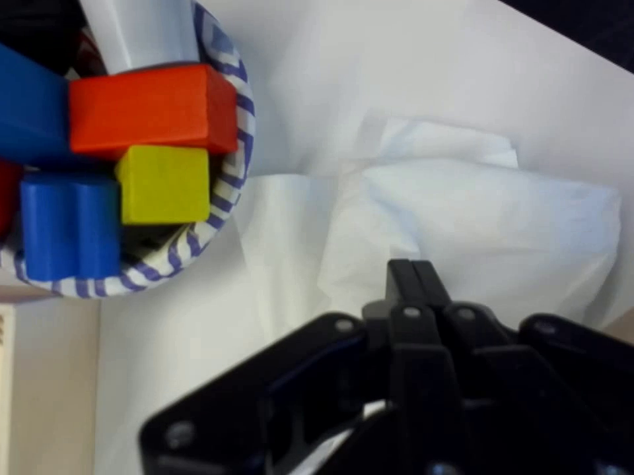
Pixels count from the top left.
In this photo, does the striped bowl @ (245, 115) lie less than 100 millimetres from the point the shot was taken from? Yes or no?
no
In this photo, does the white cloth @ (494, 228) lie less than 440 millimetres from the point the shot was taken from? Yes or no?
yes
In this photo, does the surface at (154, 81) lie less than 87 millimetres from the point the shot was taken from? Yes or no?
no
In this photo, does the surface at (576, 213) lie less than 400 millimetres from the point the shot was taken from? Yes or no?
yes
In this photo, does the surface at (150, 183) lie less than 100 millimetres from the point the shot was taken from? Yes or no?
no
In this photo, does the surface at (181, 53) lie less than 320 millimetres from the point the shot was taken from? Yes or no?
yes
